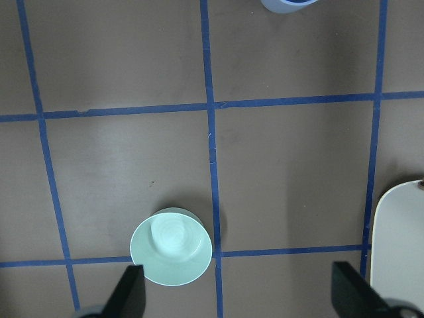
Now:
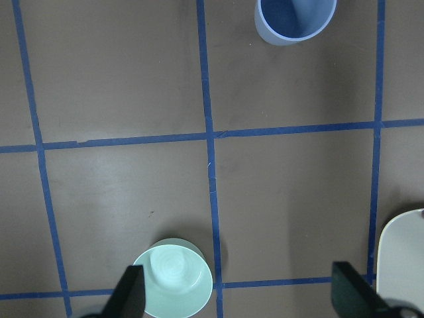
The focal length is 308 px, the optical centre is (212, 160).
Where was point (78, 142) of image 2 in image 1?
[79, 112]
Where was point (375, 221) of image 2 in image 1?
[372, 192]
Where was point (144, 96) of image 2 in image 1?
[145, 65]
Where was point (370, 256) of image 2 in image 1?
[366, 226]
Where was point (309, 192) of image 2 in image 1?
[307, 163]
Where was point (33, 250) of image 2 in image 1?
[36, 218]
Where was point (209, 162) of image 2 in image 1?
[209, 133]
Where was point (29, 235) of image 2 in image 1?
[31, 204]
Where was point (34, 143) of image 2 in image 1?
[34, 112]
